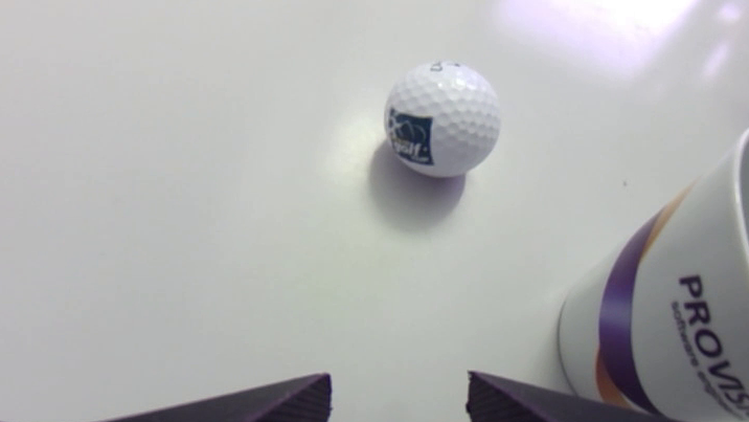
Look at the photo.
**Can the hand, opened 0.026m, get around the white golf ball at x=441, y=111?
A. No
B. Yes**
A.

